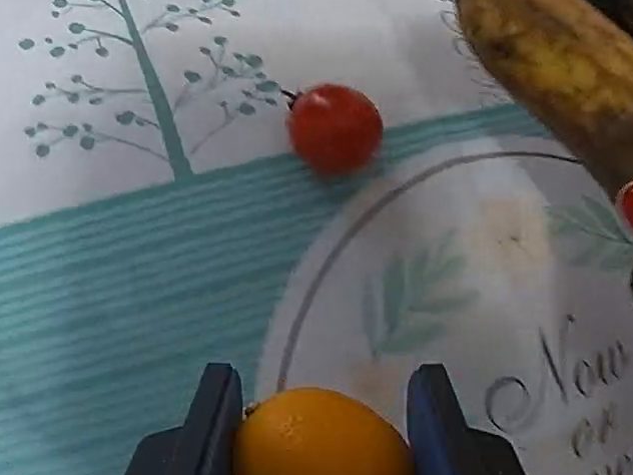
If a divider were set up midway between the banana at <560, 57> and the red tomato at <338, 130>, which compartment would the banana end up in, from the camera's view: left or right? right
If you guide a person sharing the camera's view toward the banana by clock directions, with 12 straight ahead, is it closer to 3 o'clock or 9 o'clock? 3 o'clock
